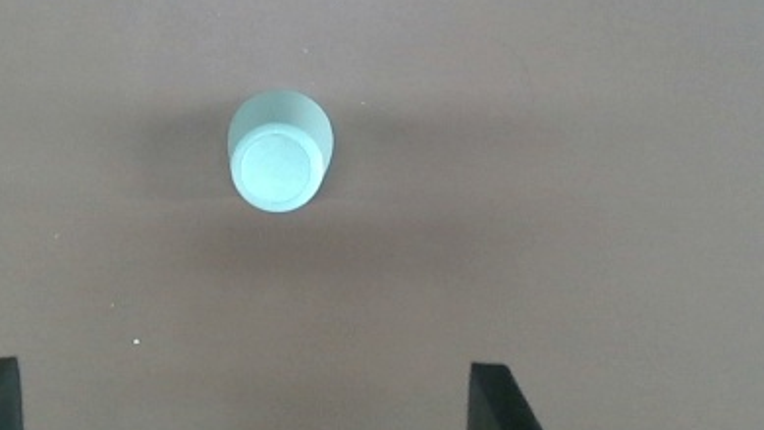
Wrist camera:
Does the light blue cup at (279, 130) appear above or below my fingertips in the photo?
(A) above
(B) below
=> (A) above
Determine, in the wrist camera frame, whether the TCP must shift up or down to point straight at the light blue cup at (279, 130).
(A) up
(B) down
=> (A) up
